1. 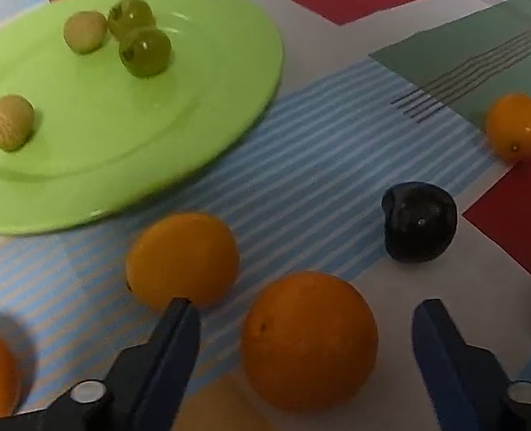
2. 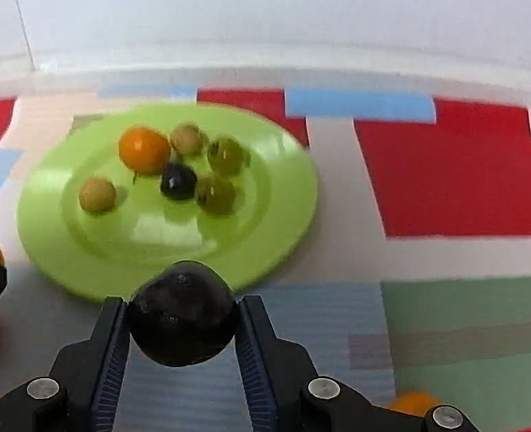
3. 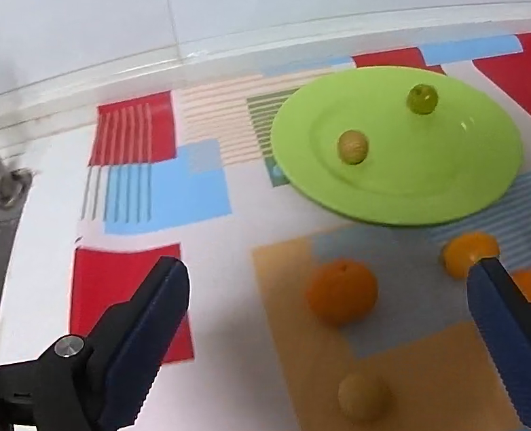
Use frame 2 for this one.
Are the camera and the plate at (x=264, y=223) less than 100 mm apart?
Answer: No.
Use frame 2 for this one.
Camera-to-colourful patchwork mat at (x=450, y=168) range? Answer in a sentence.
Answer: The estimated depth of the colourful patchwork mat at (x=450, y=168) from the camera is 350 mm.
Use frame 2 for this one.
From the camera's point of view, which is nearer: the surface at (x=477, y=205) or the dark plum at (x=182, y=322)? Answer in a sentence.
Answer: Of the dark plum at (x=182, y=322) and the surface at (x=477, y=205), the one nearer the lens is the dark plum at (x=182, y=322).
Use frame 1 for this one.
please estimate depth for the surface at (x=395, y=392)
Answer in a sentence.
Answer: The surface at (x=395, y=392) lies at roughly 129 mm from the camera.
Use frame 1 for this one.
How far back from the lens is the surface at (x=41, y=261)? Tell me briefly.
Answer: The surface at (x=41, y=261) sits 164 mm from the camera.
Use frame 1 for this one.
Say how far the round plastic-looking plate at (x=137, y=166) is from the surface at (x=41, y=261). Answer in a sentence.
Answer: The round plastic-looking plate at (x=137, y=166) and the surface at (x=41, y=261) are 56 mm apart.
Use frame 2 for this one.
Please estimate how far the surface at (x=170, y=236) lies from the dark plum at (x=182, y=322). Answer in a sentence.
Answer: The actual distance between the surface at (x=170, y=236) and the dark plum at (x=182, y=322) is close to 181 mm.
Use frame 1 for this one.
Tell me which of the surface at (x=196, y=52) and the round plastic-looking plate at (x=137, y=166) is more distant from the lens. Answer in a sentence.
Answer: Of the surface at (x=196, y=52) and the round plastic-looking plate at (x=137, y=166), the more remote from the camera is the surface at (x=196, y=52).
